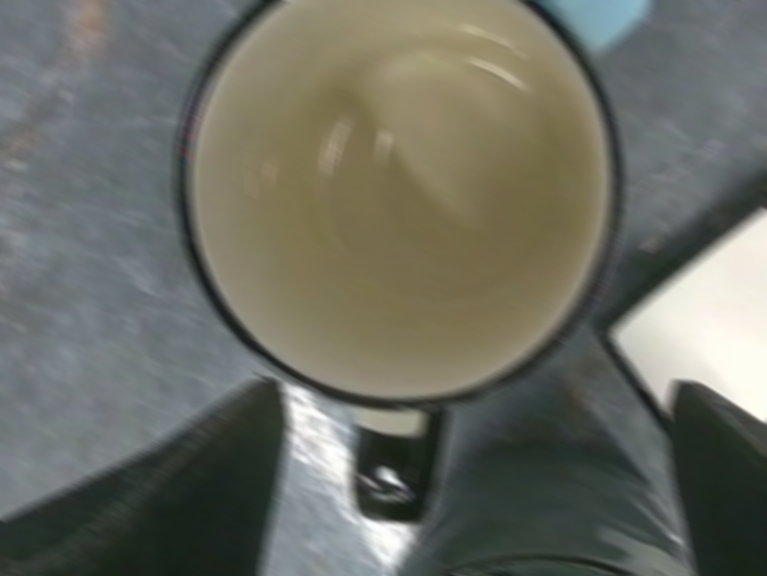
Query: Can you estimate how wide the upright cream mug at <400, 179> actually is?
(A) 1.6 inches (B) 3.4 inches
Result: B
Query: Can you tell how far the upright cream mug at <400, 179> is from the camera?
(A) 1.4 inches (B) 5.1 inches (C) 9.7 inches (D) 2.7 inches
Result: C
